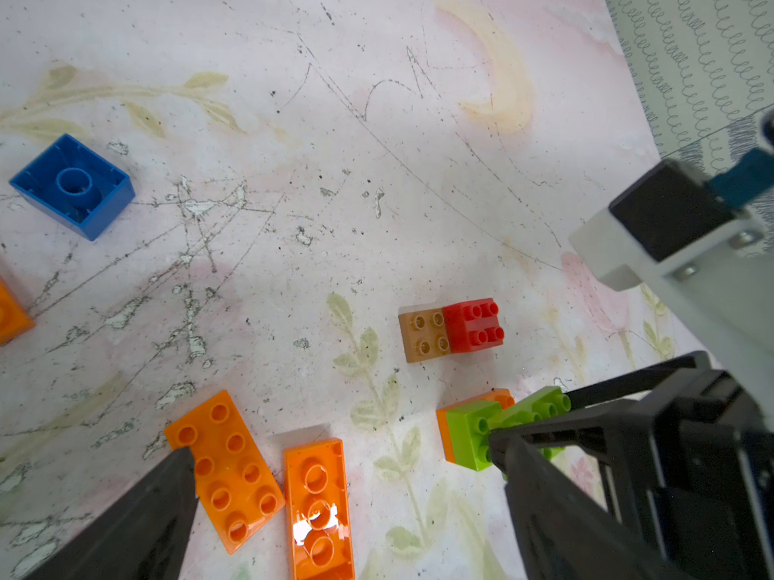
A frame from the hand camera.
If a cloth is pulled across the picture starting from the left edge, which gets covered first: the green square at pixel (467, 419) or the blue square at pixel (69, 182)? The blue square.
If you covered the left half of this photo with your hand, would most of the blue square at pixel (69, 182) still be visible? No.
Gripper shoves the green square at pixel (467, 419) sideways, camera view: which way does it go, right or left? Right.
